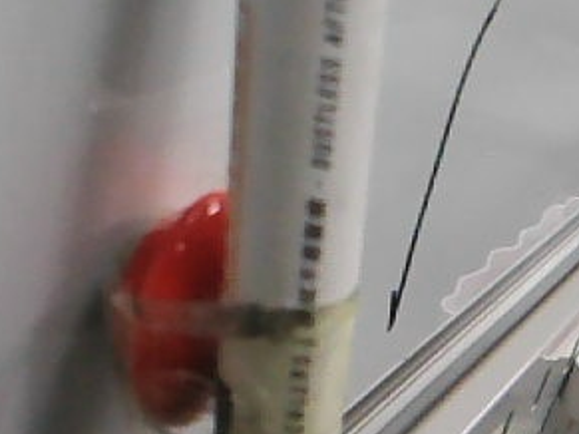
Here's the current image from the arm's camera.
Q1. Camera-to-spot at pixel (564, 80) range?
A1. 9.9 inches

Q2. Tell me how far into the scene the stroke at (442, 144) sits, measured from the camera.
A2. 7.9 inches

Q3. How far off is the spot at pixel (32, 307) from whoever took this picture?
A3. 4.4 inches

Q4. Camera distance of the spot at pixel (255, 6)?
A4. 3.6 inches

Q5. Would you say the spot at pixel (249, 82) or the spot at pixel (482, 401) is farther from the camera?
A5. The spot at pixel (482, 401)

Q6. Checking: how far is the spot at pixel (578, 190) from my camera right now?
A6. 12.5 inches

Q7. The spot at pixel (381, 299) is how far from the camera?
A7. 8.1 inches

